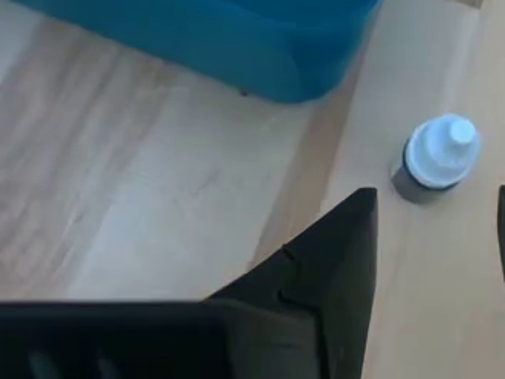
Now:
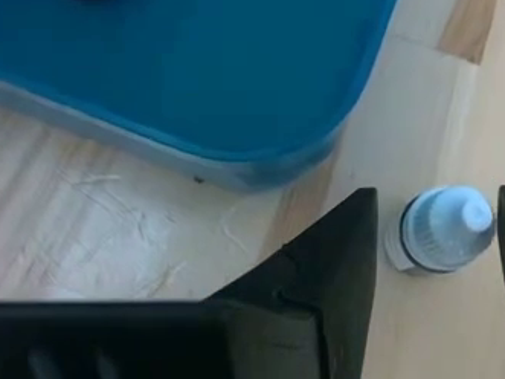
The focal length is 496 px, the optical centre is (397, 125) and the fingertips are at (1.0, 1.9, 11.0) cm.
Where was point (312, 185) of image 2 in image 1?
[335, 107]
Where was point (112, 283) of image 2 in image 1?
[173, 177]
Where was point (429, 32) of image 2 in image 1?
out of view
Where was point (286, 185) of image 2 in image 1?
[314, 103]
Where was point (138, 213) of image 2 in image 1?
[196, 119]
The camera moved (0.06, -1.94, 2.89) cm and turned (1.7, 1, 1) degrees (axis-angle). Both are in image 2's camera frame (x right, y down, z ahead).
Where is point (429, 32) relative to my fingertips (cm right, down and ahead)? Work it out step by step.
Match in image 1: out of view, so can't triangulate
Depth by eye ~ 16.2 cm
Right of the camera = (x - centre x) * depth / focal length = (429 - 397) * 16.2 / 496 = 1.0 cm
Down from the camera = (y - centre y) * depth / focal length = (32 - 125) * 16.2 / 496 = -3.0 cm
Offset = (right, down, depth) - fingertips = (1.0, -3.0, 16.2) - (1.0, 1.9, 11.0) = (0.0, -4.9, 5.2) cm
Between the fingers? no
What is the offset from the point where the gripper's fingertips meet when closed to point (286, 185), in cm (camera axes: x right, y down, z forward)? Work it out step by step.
Match in image 1: (314, 103)
Lens distortion: small
Without the rotation = (314, 103) rotated by (-1.7, -1, -1) degrees = (305, 119)
Disparity in y = 119 - 185 = -66 px
Pixels from centre = 119 - 125 = -6 px
Depth = (focal length * move down - pixels from centre * move ahead) / disparity = (496 * (-1.94) - (-6) * 2.89) / (-66) = (-962.24 - (-17.34)) / (-66) = -944.9 / (-66) = 14.3 cm
Right of the camera = (x - centre x) * depth / focal length = (286 - 397) * 14.3 / 496 = -3.2 cm
Down from the camera = (y - centre y) * depth / focal length = (185 - 125) * 14.3 / 496 = 1.7 cm
Offset = (right, down, depth) - fingertips = (-3.2, 1.7, 14.3) - (1.0, 1.9, 11.0) = (-4.2, -0.2, 3.3) cm
Between the fingers? no
